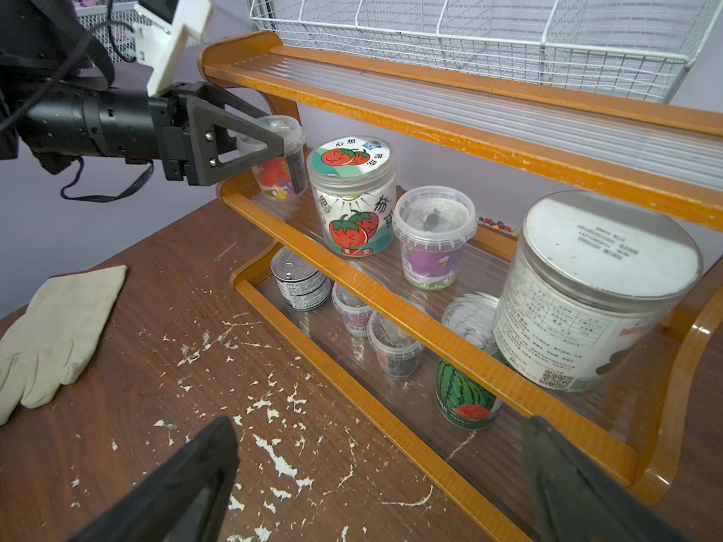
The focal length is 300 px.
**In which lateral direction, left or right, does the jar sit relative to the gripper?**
left

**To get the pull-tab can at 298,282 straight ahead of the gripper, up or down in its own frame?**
down

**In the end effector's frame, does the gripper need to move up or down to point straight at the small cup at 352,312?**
down

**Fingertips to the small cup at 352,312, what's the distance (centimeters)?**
27.0 cm

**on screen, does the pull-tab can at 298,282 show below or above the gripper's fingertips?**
above

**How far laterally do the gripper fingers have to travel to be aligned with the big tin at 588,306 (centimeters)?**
10.8 cm to the right

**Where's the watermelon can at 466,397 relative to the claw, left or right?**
right

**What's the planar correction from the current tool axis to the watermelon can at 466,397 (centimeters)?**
8.2 cm to the right / 13.9 cm down

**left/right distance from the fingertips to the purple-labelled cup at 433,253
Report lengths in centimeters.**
4.4 cm to the right

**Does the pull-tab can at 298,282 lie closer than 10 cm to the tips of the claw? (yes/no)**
no

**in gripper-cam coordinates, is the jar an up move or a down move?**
up

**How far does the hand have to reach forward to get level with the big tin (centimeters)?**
6.9 cm

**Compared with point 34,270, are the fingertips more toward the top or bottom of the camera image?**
bottom

